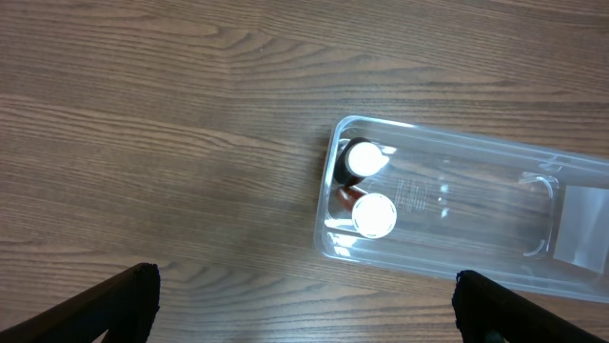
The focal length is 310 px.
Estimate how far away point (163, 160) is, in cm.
36.3
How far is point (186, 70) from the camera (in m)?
0.363
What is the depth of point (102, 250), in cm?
36.1
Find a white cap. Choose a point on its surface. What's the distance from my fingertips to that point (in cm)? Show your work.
Where the fingertips would meet: pixel (302, 282), depth ~ 9.5 cm
White cap: pixel (373, 213), depth ~ 23.5 cm
Forward = object depth - fingertip depth = 23.5 - 9.5 = 14.0 cm
Right of the fingertips ~ 5.2 cm
Down from the fingertips ~ -0.2 cm
Straight-line distance = sqrt(forward**2 + right**2 + down**2) = sqrt(14.0**2 + 5.2**2 + (-0.2)**2) = 14.9 cm
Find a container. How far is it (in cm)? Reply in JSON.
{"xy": [500, 200], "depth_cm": 38.7}
